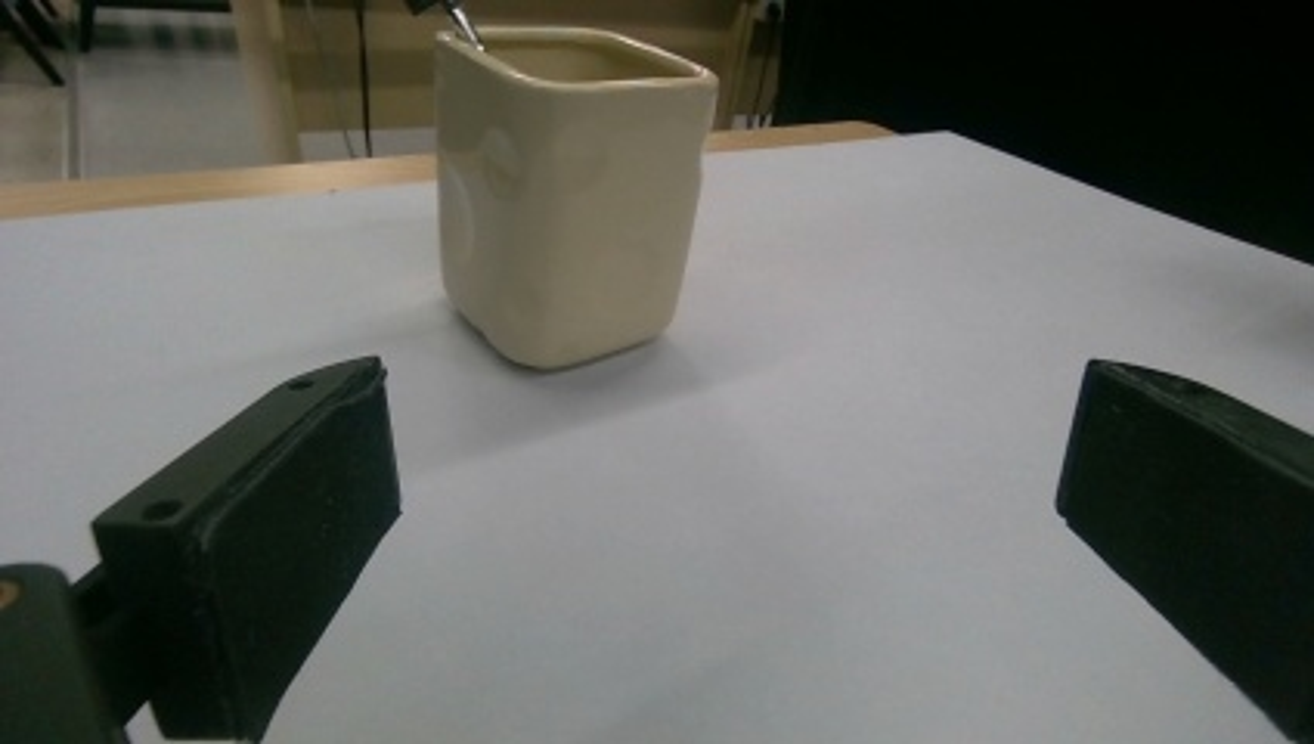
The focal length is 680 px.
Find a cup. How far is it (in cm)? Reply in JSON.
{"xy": [568, 187], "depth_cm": 21.1}
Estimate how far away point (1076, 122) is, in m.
0.90
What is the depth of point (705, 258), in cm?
37.0
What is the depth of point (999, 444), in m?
0.27
